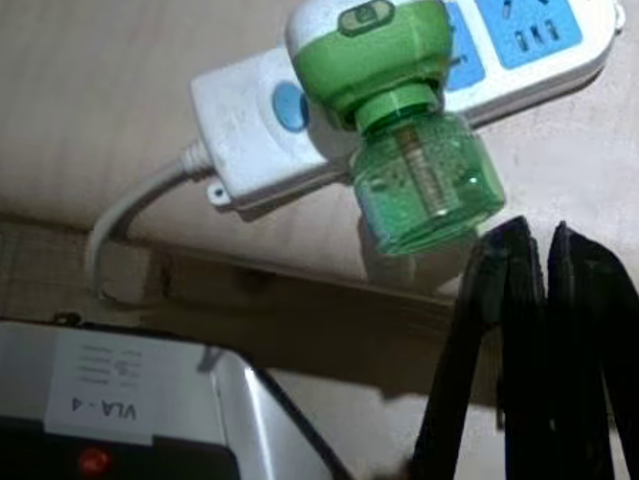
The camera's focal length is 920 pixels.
**Question:** What's the depth of the point at column 269, row 124 in this frame in millimetres? Tell me briefly.
**Answer:** Around 372 millimeters.

**Question:** More than 3000 millimeters between the camera and the point at column 387, row 450?
**Answer:** Nope

**Question:** What's the straight distance from the power strip near column 531, row 32 over to the point at column 423, row 180 in millimetres? Tell me briefly.
**Answer:** Around 104 millimeters, point to point.

**Question:** How far from the point at column 199, row 456 is the point at column 272, row 308 in millimetres? Tell me briefly.
**Answer:** About 287 millimeters, straight-line.

**Question:** Guess how far the power strip near column 531, row 32 is from the lens. Measure in millimetres. Tell me briefly.
**Answer:** About 365 millimeters from the camera.

**Question:** Check whether the point at column 423, row 180 lies at a greater depth than the point at column 319, row 410.
**Answer:** Nope

**Question:** Along the viewing direction, how far away is the point at column 335, row 101 in millimetres? Tell me briefly.
**Answer:** The depth is 300 millimeters.

**Question:** Nearer to camera: the point at column 272, row 308, or the point at column 199, row 456? Tell me briefly.
**Answer:** That's the point at column 199, row 456.

